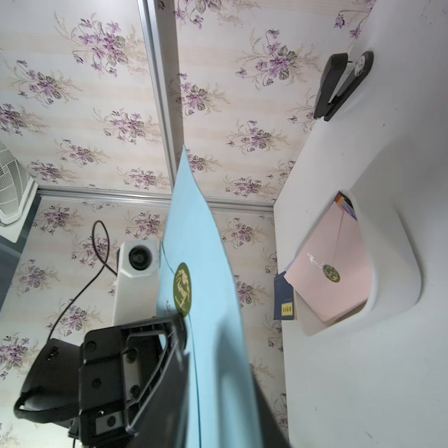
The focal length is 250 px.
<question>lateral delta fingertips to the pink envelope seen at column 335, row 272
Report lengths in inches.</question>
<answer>7.5 in to the right.</answer>
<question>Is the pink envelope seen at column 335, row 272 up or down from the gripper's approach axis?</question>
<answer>In the gripper's own frame, the vertical direction toward the pink envelope seen at column 335, row 272 is down.</answer>
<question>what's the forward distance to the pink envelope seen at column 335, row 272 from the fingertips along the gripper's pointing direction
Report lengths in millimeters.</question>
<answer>Around 238 mm forward.</answer>
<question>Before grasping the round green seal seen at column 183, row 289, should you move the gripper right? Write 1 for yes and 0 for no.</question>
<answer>0</answer>
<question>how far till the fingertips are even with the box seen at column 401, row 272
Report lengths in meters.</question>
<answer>0.162 m forward.</answer>
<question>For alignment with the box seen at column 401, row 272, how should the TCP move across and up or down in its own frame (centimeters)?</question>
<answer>The sideways and vertical offset from the gripper's axis to the box seen at column 401, row 272 is 21.4 cm to the right and 8.0 cm down.</answer>
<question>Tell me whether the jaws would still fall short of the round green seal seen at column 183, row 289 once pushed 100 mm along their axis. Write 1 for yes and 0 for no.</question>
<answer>0</answer>
